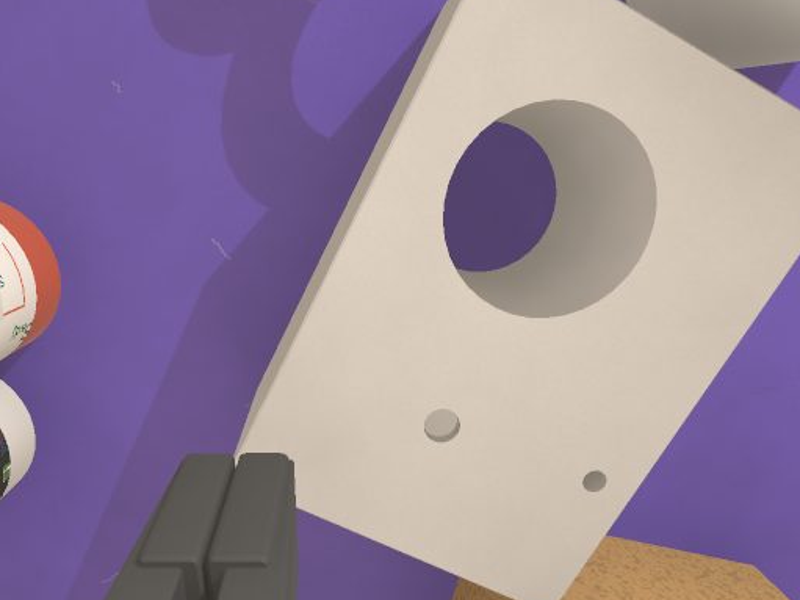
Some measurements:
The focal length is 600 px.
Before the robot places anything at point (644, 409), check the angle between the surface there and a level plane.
0 degrees

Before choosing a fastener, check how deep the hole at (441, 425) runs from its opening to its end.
0.3 centimeters

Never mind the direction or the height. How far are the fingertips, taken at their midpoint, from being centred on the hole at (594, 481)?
7.4 centimeters

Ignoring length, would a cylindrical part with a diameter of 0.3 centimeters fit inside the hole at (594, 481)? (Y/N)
Y

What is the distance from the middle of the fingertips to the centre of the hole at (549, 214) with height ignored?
7.3 centimeters

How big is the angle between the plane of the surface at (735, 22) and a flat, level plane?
86 degrees

